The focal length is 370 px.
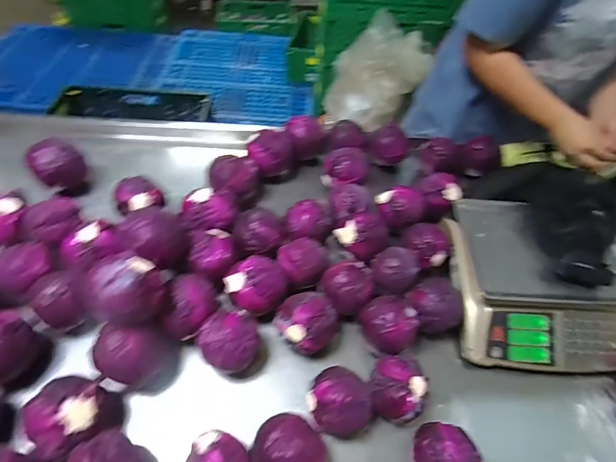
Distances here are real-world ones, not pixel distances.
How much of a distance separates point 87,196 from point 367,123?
0.95 meters

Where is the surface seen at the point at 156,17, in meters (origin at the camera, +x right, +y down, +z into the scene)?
(-0.858, -1.208, 2.102)

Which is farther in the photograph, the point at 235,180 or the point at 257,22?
the point at 257,22

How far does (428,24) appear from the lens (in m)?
1.24

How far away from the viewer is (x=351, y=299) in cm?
64.0

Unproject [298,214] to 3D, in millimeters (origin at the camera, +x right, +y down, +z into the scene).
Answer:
(-19, -33, 732)

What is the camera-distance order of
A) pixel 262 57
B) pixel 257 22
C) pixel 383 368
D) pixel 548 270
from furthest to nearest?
pixel 257 22
pixel 262 57
pixel 548 270
pixel 383 368

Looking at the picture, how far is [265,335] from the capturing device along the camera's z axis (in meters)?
0.66

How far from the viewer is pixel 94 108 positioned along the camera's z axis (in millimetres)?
1371

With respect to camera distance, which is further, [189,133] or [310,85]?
[310,85]

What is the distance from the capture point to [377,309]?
2.001ft

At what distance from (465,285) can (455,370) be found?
153mm

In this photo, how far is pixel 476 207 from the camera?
0.70 meters

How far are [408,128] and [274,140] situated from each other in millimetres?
427

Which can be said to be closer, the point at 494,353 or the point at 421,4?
the point at 494,353

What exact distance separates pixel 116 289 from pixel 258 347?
0.25m

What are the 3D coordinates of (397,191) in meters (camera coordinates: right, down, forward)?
(0.188, -0.082, 0.766)

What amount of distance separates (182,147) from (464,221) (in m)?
0.77

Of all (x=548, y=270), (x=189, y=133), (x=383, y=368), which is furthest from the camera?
(x=189, y=133)

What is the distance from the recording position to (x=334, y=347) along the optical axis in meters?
0.67

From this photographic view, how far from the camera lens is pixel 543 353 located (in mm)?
606

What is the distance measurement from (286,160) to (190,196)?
10.00 inches

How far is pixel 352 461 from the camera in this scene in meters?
0.54
